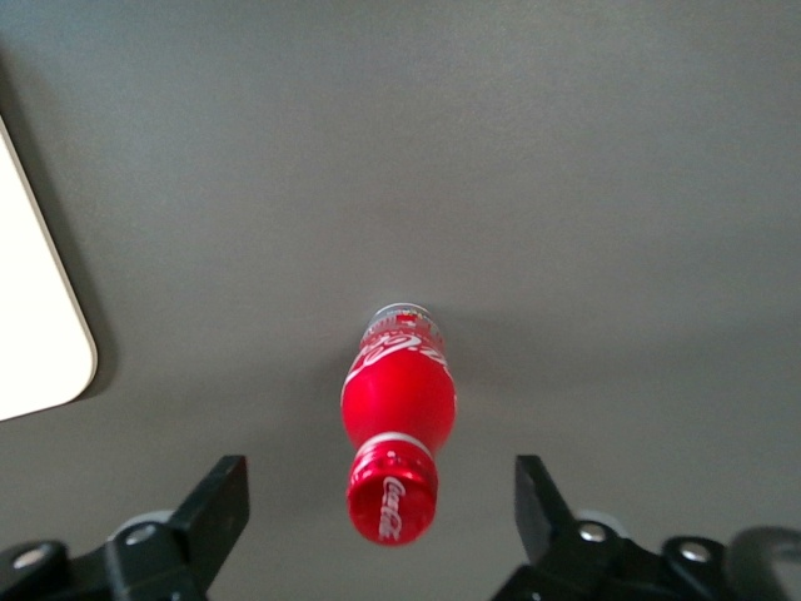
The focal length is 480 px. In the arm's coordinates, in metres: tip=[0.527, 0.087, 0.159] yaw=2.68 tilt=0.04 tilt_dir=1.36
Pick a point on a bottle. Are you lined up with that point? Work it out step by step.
Bottle: at (398, 407)
Where the gripper would land: (375, 466)
Offset right in the image ≈ 0.007 m
Offset up in the image ≈ 0.009 m
Image right, in the arm's axes = (cos(yaw), sin(yaw)) = (cos(2.68), sin(2.68)) = (-0.895, 0.445)
Image up, in the arm's axes = (-sin(yaw), cos(yaw)) = (-0.445, -0.895)
Move = offset right × image right + offset up × image up = 0.007 × (-0.895, 0.445) + 0.009 × (-0.445, -0.895) = (-0.010, -0.005) m
Goal = tip + move = (0.527, 0.087) + (-0.010, -0.005) = (0.517, 0.082) m
Distance to move = √((-0.010)² + (-0.005)²) = 0.011 m
Lined up (within 0.02 m)? 0.011 < 0.02, so yes
